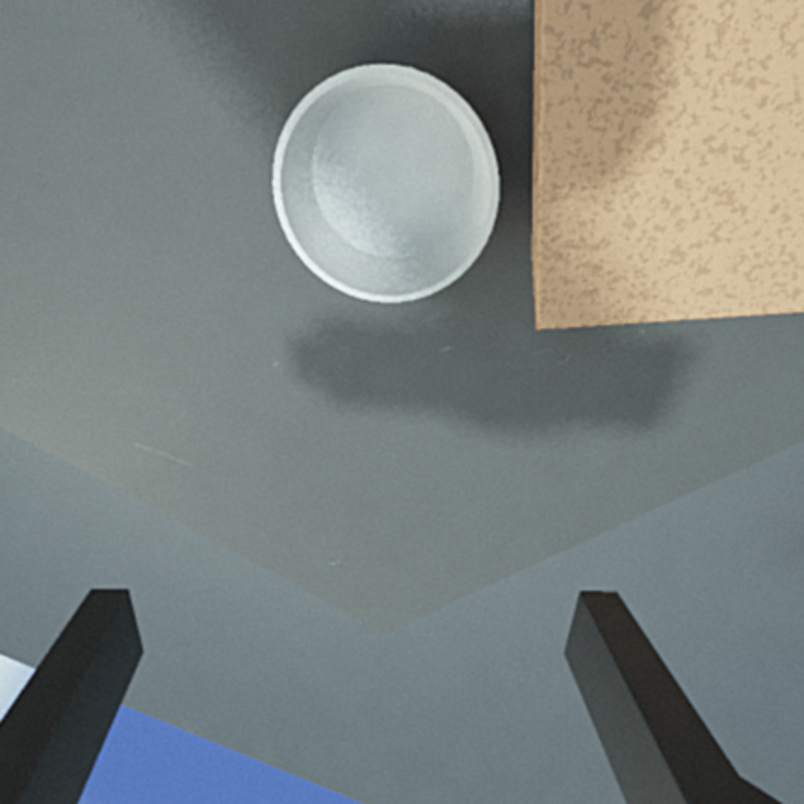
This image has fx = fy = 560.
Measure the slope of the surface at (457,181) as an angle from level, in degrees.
Around 0 deg.
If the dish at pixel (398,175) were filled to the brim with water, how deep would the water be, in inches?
Around 0.8 inches.
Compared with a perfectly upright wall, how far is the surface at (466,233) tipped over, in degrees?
Around 21 deg.
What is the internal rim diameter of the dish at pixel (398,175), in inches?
Around 3.0 inches.
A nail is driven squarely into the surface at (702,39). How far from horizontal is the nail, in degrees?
Around 90 deg.
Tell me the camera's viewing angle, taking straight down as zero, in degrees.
Around 40 deg.
